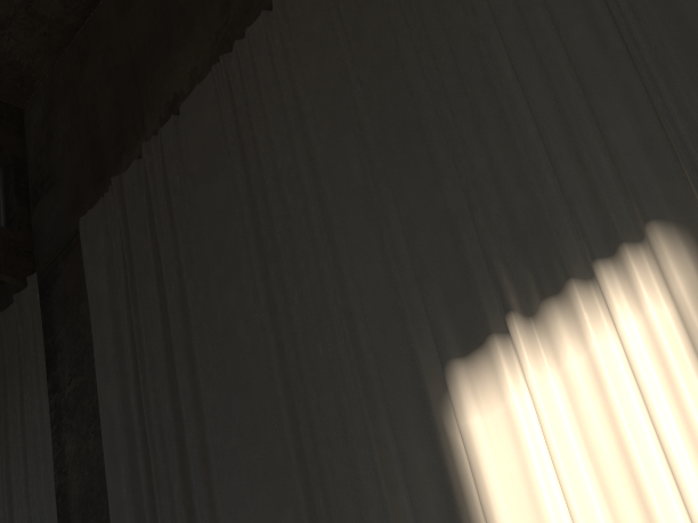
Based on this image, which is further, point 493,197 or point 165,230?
point 165,230

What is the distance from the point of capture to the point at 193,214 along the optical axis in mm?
9364

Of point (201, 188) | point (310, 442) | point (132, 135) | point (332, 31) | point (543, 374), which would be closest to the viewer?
point (543, 374)

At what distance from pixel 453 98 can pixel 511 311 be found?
1.81 m

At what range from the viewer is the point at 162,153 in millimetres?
10066

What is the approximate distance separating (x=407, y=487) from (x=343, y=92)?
10.8ft

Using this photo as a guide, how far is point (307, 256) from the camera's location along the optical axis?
7.89 meters

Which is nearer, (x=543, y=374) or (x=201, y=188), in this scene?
(x=543, y=374)

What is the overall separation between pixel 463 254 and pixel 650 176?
54.1 inches

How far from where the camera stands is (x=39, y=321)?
11.2 meters

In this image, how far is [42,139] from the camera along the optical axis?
42.1 ft

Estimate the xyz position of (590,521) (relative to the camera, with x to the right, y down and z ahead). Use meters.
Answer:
(1.32, 1.41, 5.29)

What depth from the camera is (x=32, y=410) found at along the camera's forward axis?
10.8 m

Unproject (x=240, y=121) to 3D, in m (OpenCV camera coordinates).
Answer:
(-0.94, -1.20, 9.14)

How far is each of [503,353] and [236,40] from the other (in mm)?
4696

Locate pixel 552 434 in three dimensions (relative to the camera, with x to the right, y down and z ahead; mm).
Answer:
(1161, 982, 5594)

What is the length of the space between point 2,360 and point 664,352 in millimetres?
8594

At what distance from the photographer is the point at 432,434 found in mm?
6347

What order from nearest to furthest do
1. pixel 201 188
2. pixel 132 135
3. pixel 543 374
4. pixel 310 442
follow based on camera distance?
pixel 543 374 < pixel 310 442 < pixel 201 188 < pixel 132 135

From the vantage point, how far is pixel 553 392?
19.0 feet

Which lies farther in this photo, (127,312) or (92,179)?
(92,179)

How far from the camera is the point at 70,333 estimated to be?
1099cm

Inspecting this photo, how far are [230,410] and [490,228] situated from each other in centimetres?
286
